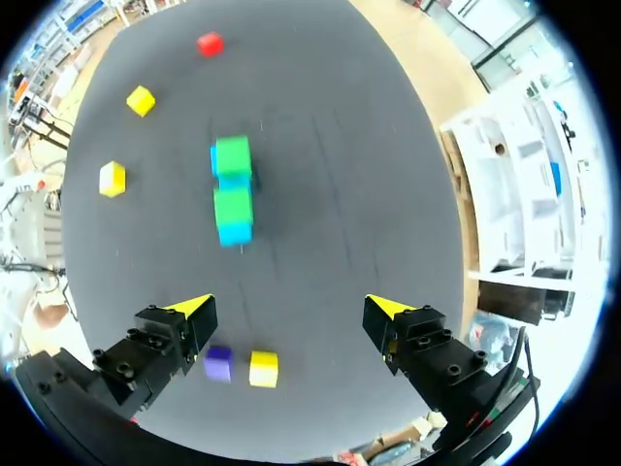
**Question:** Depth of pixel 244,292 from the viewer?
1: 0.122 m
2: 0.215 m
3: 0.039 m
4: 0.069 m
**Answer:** 2

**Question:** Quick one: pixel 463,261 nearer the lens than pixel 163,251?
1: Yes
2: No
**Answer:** 2

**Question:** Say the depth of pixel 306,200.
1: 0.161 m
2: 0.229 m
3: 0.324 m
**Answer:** 2

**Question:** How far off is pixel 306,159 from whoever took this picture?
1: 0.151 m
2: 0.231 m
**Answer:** 2

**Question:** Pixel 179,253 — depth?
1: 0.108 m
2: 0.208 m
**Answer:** 2

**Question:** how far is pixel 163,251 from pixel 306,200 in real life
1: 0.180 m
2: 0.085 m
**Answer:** 1

